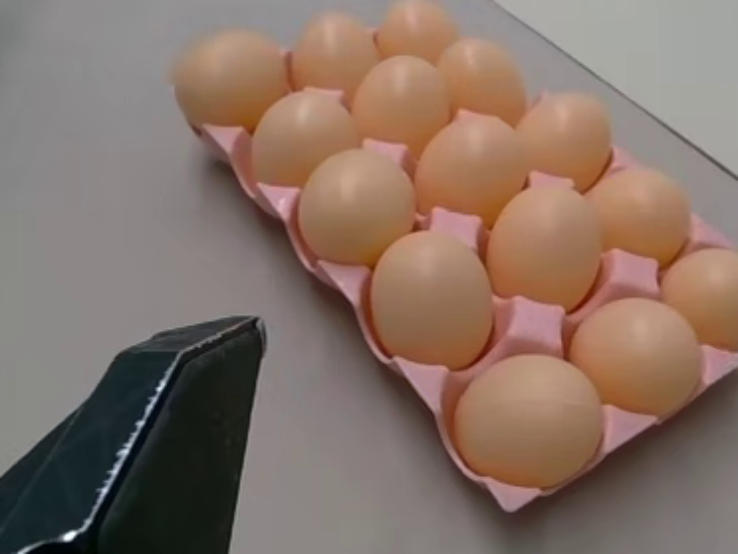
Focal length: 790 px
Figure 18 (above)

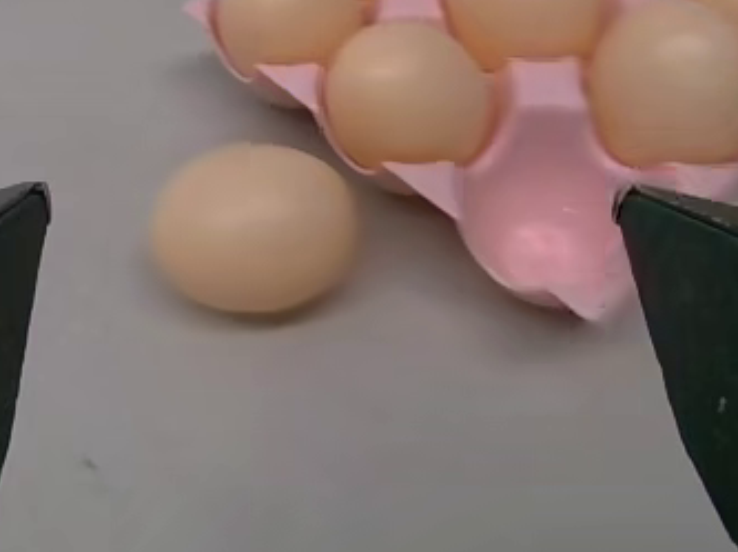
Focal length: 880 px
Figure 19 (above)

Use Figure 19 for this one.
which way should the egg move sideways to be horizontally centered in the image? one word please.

right

